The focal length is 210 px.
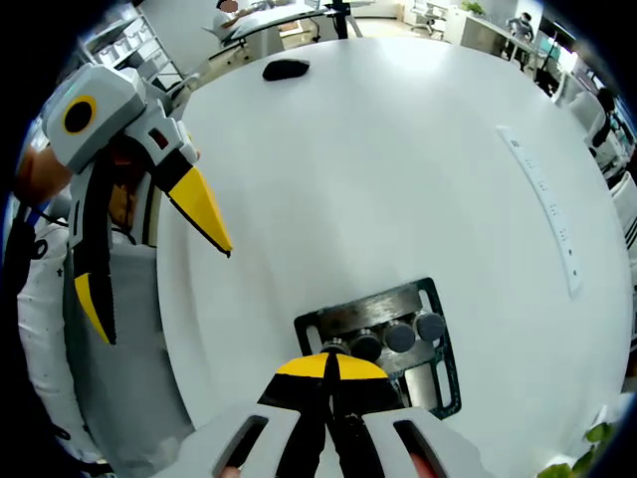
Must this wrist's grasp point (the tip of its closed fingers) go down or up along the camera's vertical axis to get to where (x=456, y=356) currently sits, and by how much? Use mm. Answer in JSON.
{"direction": "down", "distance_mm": 40}

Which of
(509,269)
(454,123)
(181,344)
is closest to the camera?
(509,269)

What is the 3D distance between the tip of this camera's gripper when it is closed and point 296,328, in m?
0.073

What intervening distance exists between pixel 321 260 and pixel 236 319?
4.37 inches

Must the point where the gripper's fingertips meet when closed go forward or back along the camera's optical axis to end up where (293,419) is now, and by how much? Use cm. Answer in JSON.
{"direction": "back", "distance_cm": 7.7}

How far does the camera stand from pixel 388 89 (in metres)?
0.262

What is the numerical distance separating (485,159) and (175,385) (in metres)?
0.542

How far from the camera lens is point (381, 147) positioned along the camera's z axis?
23.2cm

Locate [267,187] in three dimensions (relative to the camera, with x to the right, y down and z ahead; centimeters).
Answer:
(-7.3, -8.0, 23.6)

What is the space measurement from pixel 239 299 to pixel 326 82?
1.224ft

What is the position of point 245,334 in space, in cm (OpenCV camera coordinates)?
(-8.7, 8.2, 19.8)

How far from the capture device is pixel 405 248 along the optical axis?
0.655ft

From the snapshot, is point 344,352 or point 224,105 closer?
point 344,352

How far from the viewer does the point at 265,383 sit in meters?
0.182

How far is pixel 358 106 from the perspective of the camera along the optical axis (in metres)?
0.256

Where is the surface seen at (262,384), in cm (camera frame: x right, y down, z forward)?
(-6.9, 13.5, 18.2)

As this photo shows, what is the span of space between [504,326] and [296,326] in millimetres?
227

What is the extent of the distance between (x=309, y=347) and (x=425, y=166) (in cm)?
23.7

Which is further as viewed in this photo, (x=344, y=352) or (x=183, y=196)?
(x=344, y=352)

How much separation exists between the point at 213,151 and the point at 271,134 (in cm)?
10.1

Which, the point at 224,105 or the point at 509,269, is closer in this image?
the point at 509,269

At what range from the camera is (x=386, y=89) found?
26.3 centimetres

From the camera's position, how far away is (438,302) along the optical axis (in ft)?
0.584

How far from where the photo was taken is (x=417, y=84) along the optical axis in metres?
0.263

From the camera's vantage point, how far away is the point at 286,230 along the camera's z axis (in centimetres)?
21.9

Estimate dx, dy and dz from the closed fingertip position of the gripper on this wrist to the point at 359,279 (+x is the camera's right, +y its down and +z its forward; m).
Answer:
(0.026, -0.039, 0.072)

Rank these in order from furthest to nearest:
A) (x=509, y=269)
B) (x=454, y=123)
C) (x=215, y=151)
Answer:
(x=215, y=151) → (x=454, y=123) → (x=509, y=269)
